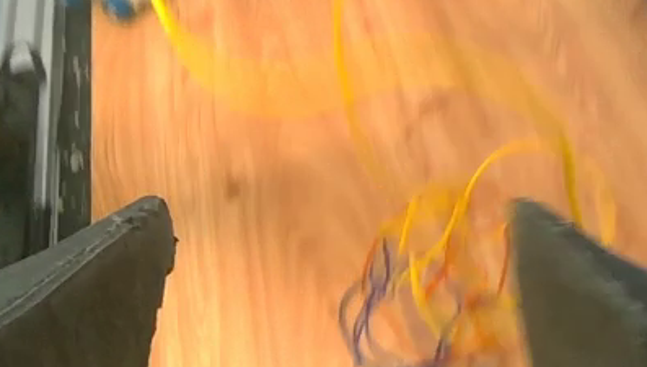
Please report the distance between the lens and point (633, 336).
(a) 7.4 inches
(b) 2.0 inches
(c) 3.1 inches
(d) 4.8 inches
(c)
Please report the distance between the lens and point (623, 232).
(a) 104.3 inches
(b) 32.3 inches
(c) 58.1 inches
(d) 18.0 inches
(d)
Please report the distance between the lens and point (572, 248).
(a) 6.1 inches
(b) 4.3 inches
(b)
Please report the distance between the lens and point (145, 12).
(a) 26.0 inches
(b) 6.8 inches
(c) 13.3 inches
(a)
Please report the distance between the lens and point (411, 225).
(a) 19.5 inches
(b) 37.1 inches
(a)
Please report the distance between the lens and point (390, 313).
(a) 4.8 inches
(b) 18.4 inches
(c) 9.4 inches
(b)
